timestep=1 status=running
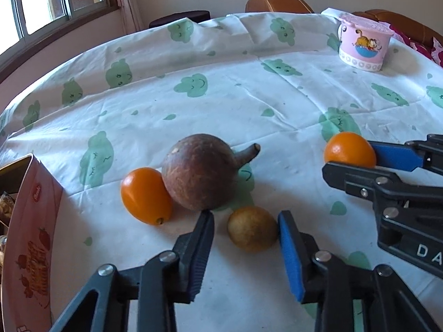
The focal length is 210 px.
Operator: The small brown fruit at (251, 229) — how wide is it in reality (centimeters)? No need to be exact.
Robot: About 3 cm across.
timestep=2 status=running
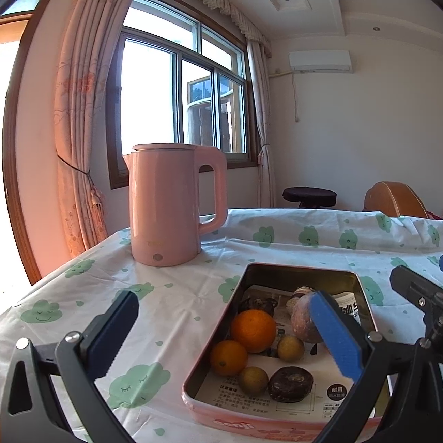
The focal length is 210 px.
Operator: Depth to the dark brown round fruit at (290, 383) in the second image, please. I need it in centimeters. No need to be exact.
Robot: 12 cm or so.
